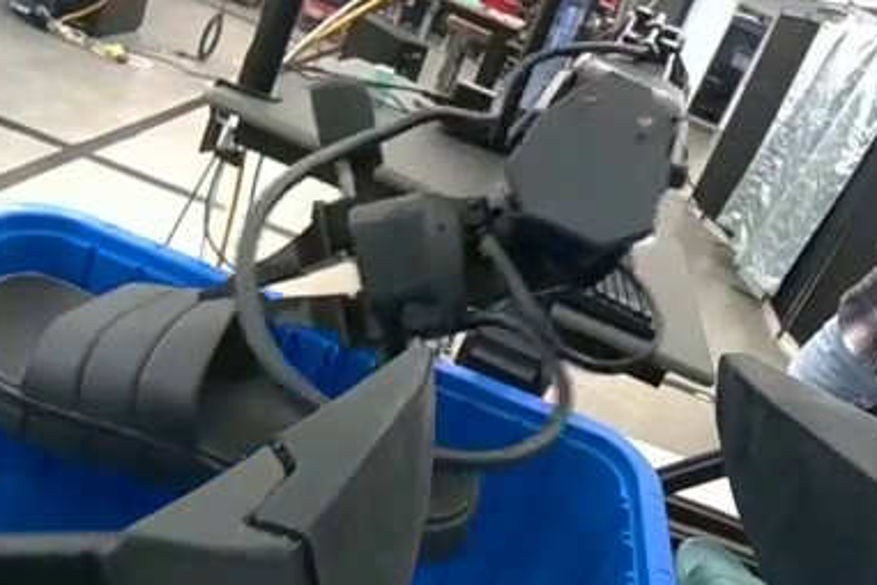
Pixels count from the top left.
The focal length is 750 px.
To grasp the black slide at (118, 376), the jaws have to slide left.
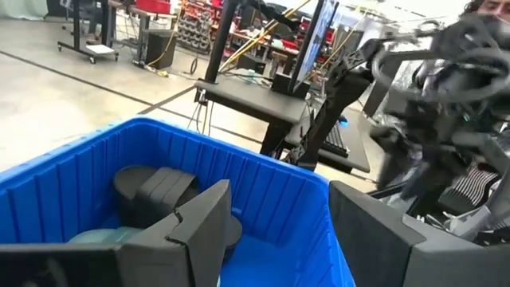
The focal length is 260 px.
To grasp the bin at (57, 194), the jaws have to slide left.
